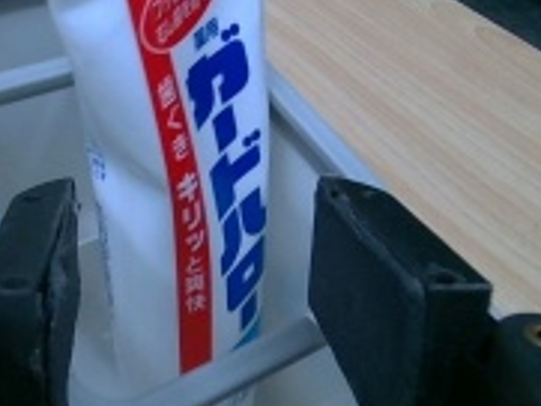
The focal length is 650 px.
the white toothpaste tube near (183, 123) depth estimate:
122 mm
